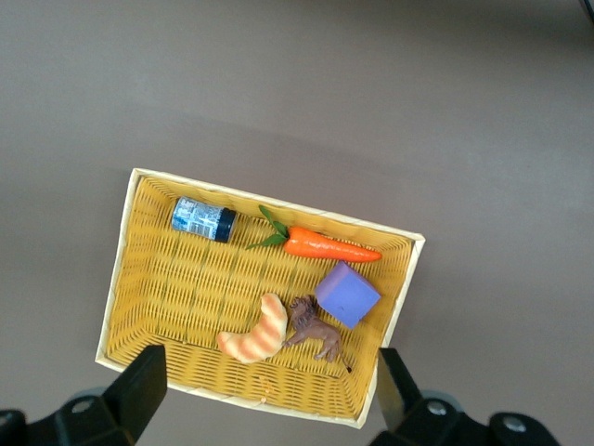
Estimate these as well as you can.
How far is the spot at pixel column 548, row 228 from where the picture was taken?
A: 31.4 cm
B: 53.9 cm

B: 53.9 cm

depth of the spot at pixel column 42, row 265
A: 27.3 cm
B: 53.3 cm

B: 53.3 cm

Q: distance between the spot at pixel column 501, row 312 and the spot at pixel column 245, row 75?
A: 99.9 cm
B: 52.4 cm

B: 52.4 cm

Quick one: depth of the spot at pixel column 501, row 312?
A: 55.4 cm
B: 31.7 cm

A: 55.4 cm

